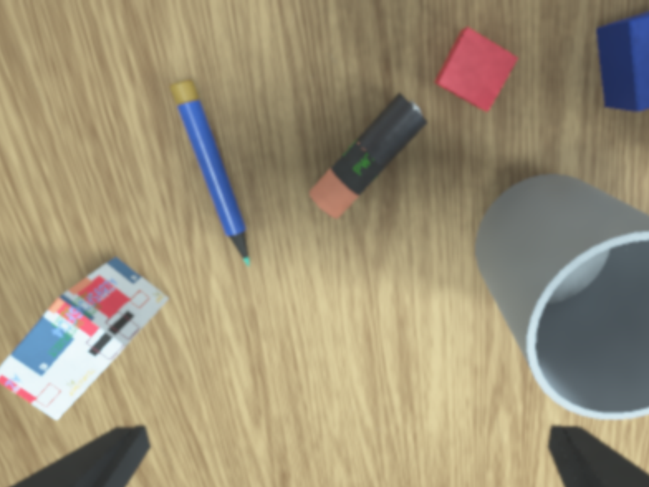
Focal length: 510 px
Operator: Which way should the end effector shift to line up with the block at (475, 68), left or right?
Robot: right
Operator: How far left or right should I steer the arm to line up with the box at (80, 337) in meters? Digits only. Positive means right.
Robot: -0.144
Operator: gripper to the marker at (211, 163): go left or go right?
Robot: left
Operator: How far ahead of the fingertips, in the direction they point, is the battery at (368, 156) in meters? Digits only.
Robot: 0.175
Operator: What's the horizontal offset of the mug at (615, 302) from the tool tip in this view in meters? Digits only. Count right as positive.
Robot: 0.132
Operator: How far away is pixel (176, 272) from the hand's fingertips in meters? Digits only.
Robot: 0.228
Operator: How far is it, along the gripper's heading, from the fingertips to the box at (80, 337) in meters? Digits only.
Robot: 0.129
